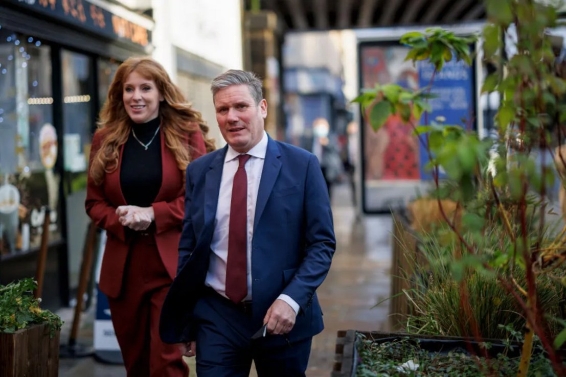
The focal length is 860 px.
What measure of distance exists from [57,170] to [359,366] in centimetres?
549

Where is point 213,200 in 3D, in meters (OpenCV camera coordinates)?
(-0.26, 0.05, 3.29)

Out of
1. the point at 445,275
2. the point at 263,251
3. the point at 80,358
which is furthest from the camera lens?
the point at 80,358

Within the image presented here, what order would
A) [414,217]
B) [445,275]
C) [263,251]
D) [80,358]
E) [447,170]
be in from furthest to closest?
[414,217]
[80,358]
[445,275]
[263,251]
[447,170]

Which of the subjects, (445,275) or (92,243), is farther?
(92,243)

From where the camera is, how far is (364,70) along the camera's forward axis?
582 inches

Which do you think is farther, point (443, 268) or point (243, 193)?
point (443, 268)

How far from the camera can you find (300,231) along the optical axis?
3.30m

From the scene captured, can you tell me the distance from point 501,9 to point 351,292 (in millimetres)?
6938

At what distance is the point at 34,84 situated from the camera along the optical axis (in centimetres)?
748

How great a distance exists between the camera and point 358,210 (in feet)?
51.4

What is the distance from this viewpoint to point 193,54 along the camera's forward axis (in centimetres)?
1184

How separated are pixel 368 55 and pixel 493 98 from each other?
2894mm

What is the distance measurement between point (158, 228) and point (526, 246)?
7.10 feet

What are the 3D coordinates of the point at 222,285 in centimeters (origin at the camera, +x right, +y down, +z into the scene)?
(-23, 37, 325)

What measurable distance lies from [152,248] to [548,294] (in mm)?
1849

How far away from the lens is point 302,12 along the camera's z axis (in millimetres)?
20234

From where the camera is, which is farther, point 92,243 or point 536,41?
point 92,243

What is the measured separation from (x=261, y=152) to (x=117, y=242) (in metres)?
1.22

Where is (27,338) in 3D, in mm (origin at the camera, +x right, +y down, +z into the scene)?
(-1000, 589, 3377)

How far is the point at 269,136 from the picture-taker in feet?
11.4

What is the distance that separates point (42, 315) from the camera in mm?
3549

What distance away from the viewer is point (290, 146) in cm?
339
